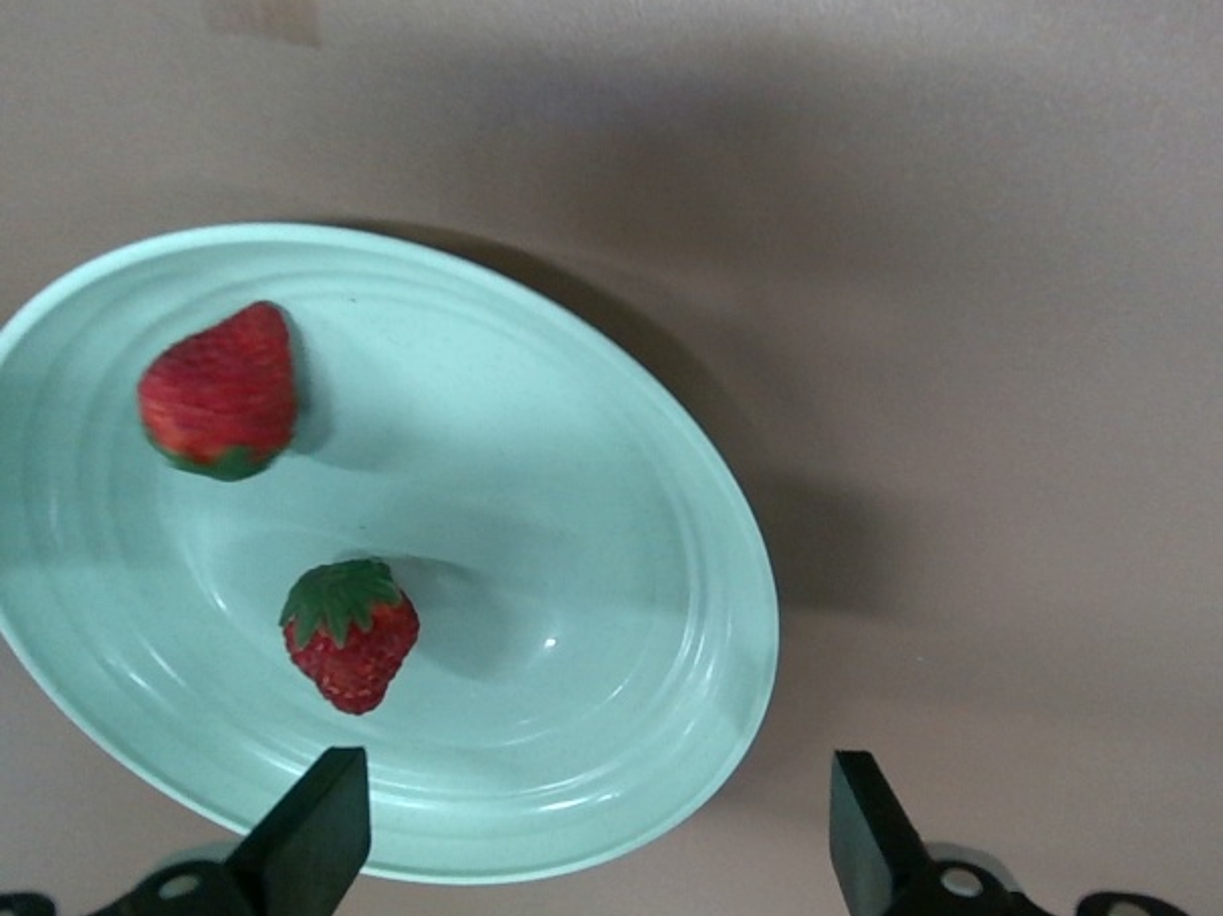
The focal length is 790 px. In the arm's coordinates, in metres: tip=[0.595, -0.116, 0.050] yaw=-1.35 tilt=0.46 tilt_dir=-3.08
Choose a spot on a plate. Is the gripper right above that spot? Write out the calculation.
Plate: pixel (562, 523)
Going straight down, the gripper lands at: (627, 605)
Offset right in the picture: about -0.016 m
Offset up in the picture: about 0.023 m
Picture right, in the arm's axes = (cos(yaw), sin(yaw)) = (cos(-1.35), sin(-1.35)) = (0.219, -0.976)
Picture up, in the arm's axes = (-sin(yaw), cos(yaw)) = (0.976, 0.219)
Move = offset right * picture right + offset up * picture up = -0.016 * (0.219, -0.976) + 0.023 * (0.976, 0.219) = (0.019, 0.021) m
Target = tip + move = (0.595, -0.116) + (0.019, 0.021) = (0.614, -0.095) m
Length of the move = sqrt(0.019^2 + 0.021^2) = 0.028 m
Lined up (within 0.02 m)? 0.028 >= 0.02, so no
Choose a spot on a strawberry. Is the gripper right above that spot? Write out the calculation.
Strawberry: pixel (216, 392)
Going straight down, the gripper lands at: (627, 605)
Offset right in the picture: about -0.086 m
Offset up in the picture: about 0.066 m
Picture right, in the arm's axes = (cos(yaw), sin(yaw)) = (cos(-1.35), sin(-1.35)) = (0.219, -0.976)
Picture up, in the arm's axes = (-sin(yaw), cos(yaw)) = (0.976, 0.219)
Move = offset right * picture right + offset up * picture up = -0.086 * (0.219, -0.976) + 0.066 * (0.976, 0.219) = (0.046, 0.098) m
Target = tip + move = (0.595, -0.116) + (0.046, 0.098) = (0.641, -0.018) m
Length of the move = sqrt(0.046^2 + 0.098^2) = 0.108 m
Lined up (within 0.02 m)? 0.108 >= 0.02, so no
